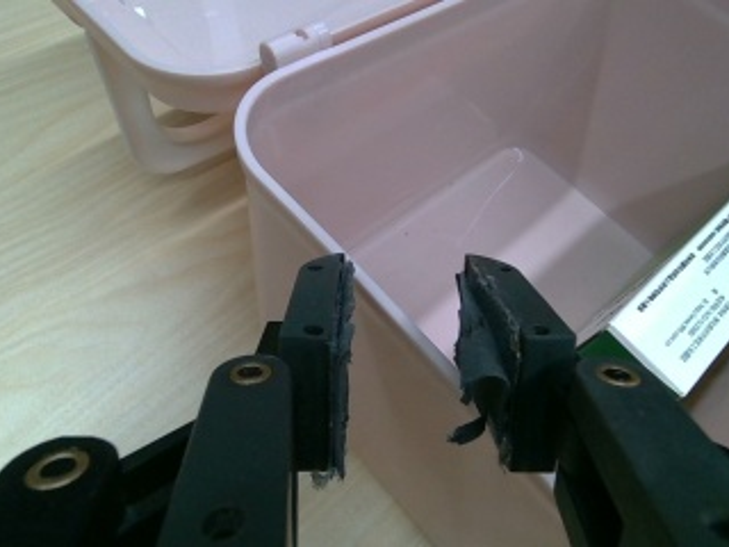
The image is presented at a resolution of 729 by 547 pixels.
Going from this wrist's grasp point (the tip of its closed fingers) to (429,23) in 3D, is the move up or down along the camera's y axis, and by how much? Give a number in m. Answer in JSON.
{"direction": "up", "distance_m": 0.087}

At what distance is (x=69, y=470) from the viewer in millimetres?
57

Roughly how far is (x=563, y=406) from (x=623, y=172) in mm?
238

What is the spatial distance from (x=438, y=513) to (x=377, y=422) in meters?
0.04

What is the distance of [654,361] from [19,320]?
0.24 metres

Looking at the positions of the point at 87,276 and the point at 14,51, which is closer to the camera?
the point at 87,276

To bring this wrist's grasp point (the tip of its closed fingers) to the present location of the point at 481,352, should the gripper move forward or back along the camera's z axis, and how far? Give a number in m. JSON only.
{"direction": "back", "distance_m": 0.030}

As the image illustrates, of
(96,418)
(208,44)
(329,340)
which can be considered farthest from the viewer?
(96,418)

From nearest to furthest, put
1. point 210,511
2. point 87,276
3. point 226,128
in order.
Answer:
point 210,511
point 87,276
point 226,128

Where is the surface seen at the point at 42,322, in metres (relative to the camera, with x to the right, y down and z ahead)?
(-0.141, 0.021, 0.214)

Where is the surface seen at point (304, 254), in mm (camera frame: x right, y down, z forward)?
(-13, -4, 105)

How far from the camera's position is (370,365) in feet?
0.38

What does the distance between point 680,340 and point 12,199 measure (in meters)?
0.29

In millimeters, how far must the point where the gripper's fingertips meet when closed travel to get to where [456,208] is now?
181

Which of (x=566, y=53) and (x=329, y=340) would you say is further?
(x=566, y=53)

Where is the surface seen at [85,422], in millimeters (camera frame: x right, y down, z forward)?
(-113, 60, 197)

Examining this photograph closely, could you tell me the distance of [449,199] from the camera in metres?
0.28

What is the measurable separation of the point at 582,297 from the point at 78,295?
25.0cm

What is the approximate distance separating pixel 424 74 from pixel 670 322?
11.8 centimetres

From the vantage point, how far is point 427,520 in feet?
0.59

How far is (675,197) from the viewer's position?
10.05 inches

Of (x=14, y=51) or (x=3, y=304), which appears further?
(x=14, y=51)

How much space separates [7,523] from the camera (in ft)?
0.17

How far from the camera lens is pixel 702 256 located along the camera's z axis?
163 millimetres

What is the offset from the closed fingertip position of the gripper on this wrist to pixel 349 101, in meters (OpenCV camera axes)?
(-0.015, -0.063, 0.049)

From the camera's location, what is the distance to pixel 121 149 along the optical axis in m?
0.27

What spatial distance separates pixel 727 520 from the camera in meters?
0.05
